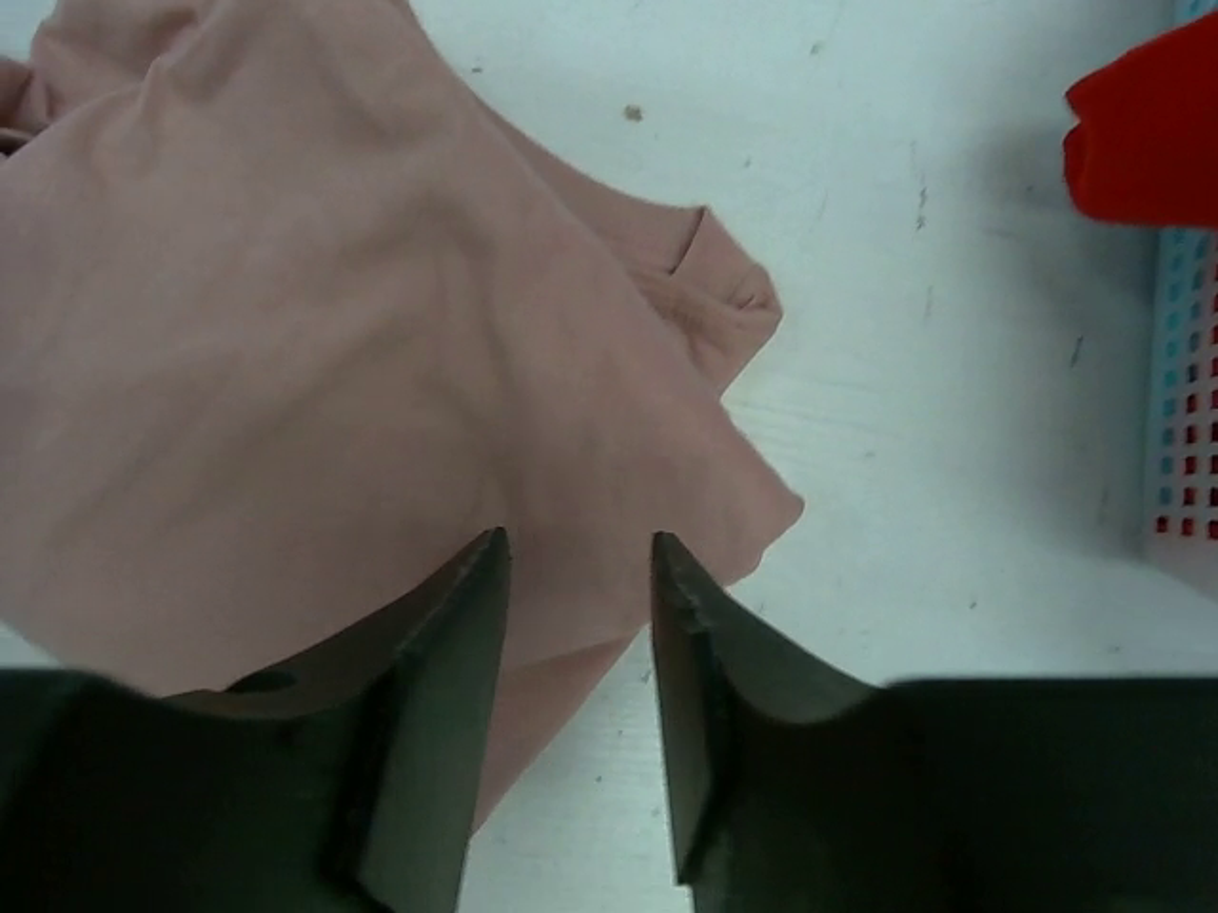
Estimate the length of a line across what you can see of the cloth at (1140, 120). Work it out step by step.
True size ≈ 4.7 cm
Opposite edges: (1140, 46), (1140, 223)
Size in the image = 223 - 46 = 177 px
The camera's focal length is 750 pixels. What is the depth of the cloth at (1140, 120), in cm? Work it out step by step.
Depth = focal length · true size / size in the image = 750 · 4.7 / 177 = 19.9 cm
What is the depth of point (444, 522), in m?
0.211
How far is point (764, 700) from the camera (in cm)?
6.9
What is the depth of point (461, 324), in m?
0.200
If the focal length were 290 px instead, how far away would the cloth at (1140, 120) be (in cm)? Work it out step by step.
Depth = focal length · true size / size in the image = 290 · 4.7 / 177 = 7.7 cm
